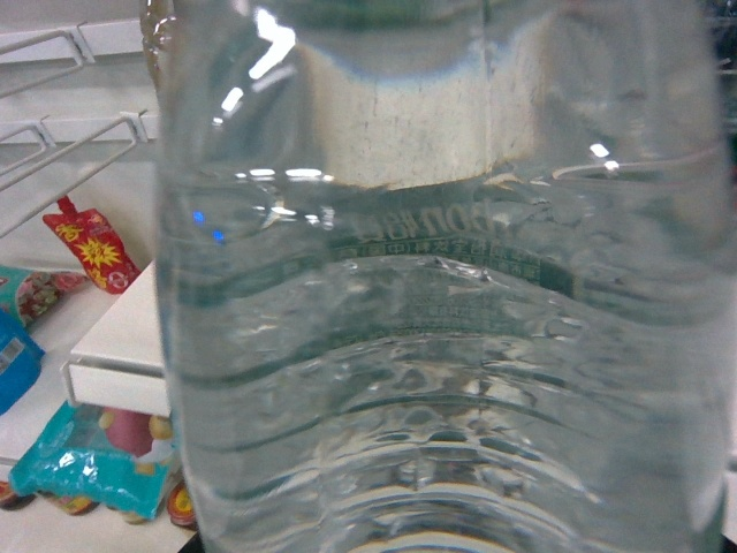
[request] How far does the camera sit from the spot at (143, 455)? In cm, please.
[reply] Around 49.0cm.
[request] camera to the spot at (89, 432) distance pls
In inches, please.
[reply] Around 20.2in.
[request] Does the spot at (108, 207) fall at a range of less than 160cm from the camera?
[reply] Yes.
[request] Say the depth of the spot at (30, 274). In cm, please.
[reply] Around 73.9cm.
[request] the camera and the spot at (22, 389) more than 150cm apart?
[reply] No.
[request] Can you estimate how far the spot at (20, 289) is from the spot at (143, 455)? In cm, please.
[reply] Around 41.1cm.
